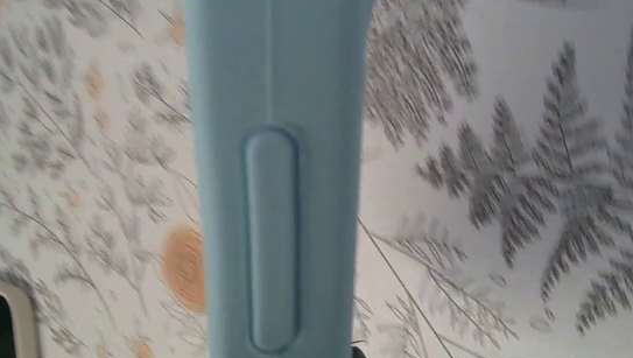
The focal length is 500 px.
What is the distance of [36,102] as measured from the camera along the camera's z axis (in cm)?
28.4

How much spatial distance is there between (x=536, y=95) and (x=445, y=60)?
2.8 centimetres

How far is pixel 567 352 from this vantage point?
13.9 cm

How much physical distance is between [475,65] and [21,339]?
0.319 metres

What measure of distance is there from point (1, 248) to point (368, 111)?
0.296 m

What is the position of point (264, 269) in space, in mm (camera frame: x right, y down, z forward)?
(-5, 9, 48)

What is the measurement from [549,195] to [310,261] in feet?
0.361

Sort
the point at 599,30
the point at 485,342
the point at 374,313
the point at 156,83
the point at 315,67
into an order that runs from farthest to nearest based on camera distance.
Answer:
the point at 156,83 → the point at 374,313 → the point at 485,342 → the point at 599,30 → the point at 315,67

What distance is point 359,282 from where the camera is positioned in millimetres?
175

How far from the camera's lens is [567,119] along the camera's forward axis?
13.3 cm

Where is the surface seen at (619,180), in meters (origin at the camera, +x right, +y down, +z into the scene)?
(0.077, 0.000, 0.127)

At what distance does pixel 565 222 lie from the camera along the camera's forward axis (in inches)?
5.35

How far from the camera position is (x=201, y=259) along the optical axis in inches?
8.71

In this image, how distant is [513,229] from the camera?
0.144m

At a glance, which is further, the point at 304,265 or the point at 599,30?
the point at 599,30

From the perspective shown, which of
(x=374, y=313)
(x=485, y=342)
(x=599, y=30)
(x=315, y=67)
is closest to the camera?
(x=315, y=67)

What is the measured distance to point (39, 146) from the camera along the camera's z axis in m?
0.288

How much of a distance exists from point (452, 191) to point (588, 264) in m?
0.041

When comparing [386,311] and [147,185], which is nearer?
[386,311]

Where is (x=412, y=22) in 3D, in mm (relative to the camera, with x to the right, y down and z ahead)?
(29, -47, 154)

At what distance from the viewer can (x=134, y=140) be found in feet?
0.777

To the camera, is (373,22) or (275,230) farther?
(373,22)

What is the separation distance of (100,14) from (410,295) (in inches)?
7.59
